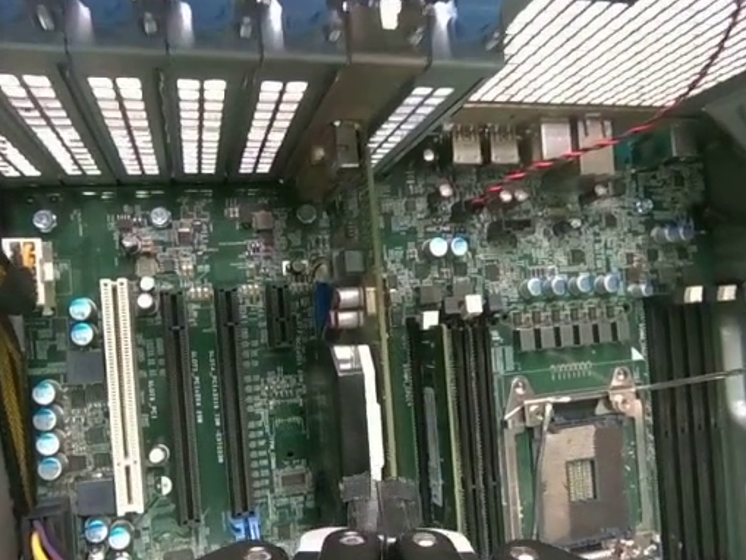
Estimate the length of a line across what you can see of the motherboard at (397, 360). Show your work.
Actual size ≈ 27.0 cm
Edges: (31, 396), (644, 337)
Size in the image = √((644 − 31)² + (396 − 337)²) = 616 px
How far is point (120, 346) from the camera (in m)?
0.212
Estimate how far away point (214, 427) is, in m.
0.228
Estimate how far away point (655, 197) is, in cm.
28.8
